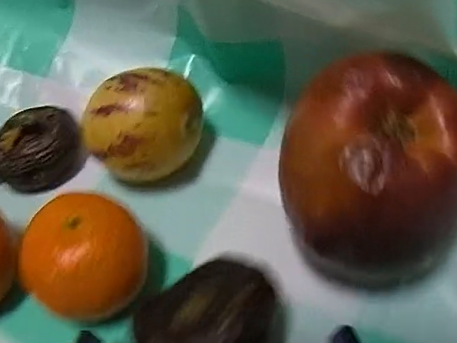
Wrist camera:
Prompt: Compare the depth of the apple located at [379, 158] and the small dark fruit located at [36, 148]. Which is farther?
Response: small dark fruit

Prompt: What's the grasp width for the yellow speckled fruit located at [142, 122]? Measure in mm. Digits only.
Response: 45

